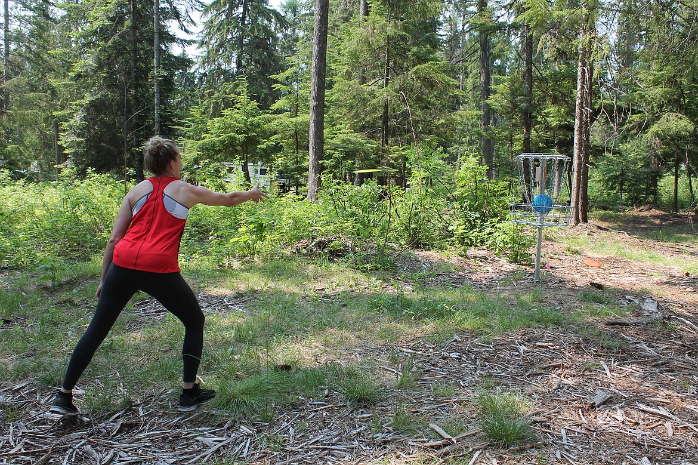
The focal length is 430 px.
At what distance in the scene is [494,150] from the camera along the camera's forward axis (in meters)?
25.6

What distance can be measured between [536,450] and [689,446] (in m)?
0.88

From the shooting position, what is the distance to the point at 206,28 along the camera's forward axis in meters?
22.9

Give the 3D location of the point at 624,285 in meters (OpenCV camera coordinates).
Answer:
(3.93, 0.76, 6.18)

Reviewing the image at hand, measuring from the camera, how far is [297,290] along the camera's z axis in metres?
5.42

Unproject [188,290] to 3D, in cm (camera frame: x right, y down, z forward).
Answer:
(-99, 36, 266)

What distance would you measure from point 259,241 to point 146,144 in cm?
436

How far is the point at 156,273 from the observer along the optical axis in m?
2.49

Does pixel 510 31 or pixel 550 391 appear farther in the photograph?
pixel 510 31

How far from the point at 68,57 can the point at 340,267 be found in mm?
20302

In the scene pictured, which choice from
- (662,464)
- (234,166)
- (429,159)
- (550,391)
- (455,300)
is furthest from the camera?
(234,166)

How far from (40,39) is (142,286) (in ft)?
94.6

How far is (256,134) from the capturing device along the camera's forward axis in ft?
47.1

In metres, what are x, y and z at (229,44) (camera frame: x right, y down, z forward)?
(-6.08, -9.60, 22.09)

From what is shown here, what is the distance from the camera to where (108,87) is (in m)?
17.5

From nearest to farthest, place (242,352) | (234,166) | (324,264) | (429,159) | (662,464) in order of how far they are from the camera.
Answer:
(662,464) → (242,352) → (324,264) → (429,159) → (234,166)

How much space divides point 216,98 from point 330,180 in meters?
15.6

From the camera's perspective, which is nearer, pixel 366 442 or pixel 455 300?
pixel 366 442

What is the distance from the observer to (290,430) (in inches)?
102

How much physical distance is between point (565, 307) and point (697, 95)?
15586mm

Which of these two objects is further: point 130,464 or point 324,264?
point 324,264

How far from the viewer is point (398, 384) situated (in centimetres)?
308

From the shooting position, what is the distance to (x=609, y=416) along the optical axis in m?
2.73
